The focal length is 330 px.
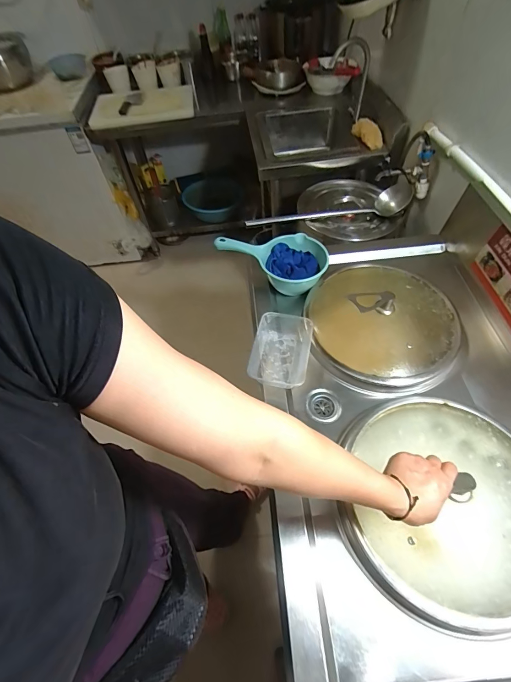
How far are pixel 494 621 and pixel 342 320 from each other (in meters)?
0.514

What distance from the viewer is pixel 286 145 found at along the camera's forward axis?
1395 mm

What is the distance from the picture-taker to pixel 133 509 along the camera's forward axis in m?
0.424

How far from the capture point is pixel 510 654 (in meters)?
0.438

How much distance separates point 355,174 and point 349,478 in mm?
1135

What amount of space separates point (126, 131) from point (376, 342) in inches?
52.15

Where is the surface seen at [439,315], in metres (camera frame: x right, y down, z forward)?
(0.385, -0.053, 0.697)

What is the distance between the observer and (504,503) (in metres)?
0.518

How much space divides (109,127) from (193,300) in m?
0.819

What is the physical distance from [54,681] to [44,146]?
1.684m

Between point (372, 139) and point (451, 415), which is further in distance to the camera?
point (372, 139)

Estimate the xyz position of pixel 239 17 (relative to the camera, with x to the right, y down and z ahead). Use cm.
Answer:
(-6.6, -136.2, 140.0)

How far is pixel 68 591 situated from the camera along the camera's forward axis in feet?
0.683

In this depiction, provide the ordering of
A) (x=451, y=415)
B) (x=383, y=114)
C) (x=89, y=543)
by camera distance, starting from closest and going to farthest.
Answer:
(x=89, y=543) → (x=451, y=415) → (x=383, y=114)

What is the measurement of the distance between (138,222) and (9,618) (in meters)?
1.804

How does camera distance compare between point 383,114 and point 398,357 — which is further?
point 383,114

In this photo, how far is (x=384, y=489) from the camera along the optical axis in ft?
1.233

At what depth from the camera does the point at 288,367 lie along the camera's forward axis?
0.687m

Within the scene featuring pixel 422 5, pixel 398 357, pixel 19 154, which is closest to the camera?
pixel 398 357

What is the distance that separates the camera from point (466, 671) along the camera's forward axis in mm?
427

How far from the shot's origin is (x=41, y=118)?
1.280m

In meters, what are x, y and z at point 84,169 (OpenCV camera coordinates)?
(-0.753, -0.751, 1.461)
